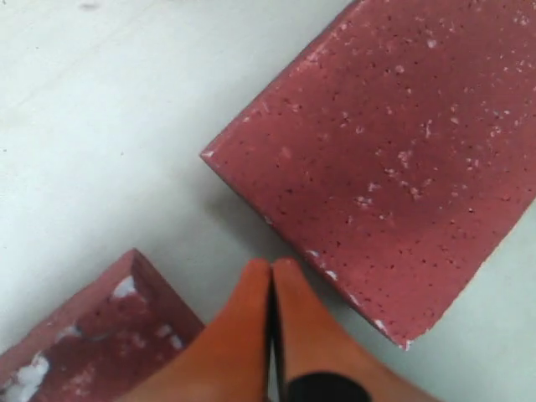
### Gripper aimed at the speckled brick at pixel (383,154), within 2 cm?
no

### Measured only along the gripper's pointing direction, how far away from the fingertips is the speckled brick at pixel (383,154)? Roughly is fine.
I'd say 5 cm.

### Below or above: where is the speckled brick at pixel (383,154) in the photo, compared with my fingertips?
The speckled brick at pixel (383,154) appears above the fingertips in the photo.

